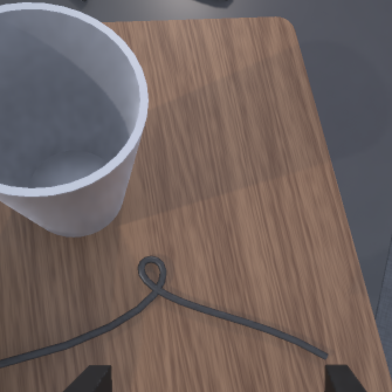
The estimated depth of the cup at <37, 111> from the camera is 24 cm.
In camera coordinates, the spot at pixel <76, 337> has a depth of 24 cm.
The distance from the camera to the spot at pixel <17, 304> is 25 cm.
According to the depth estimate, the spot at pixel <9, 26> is 19 cm from the camera.
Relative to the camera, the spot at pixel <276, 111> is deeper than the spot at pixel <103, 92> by 9 cm.
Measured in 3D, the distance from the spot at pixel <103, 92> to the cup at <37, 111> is 4 cm.
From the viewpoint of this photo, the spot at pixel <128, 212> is 27 cm away.
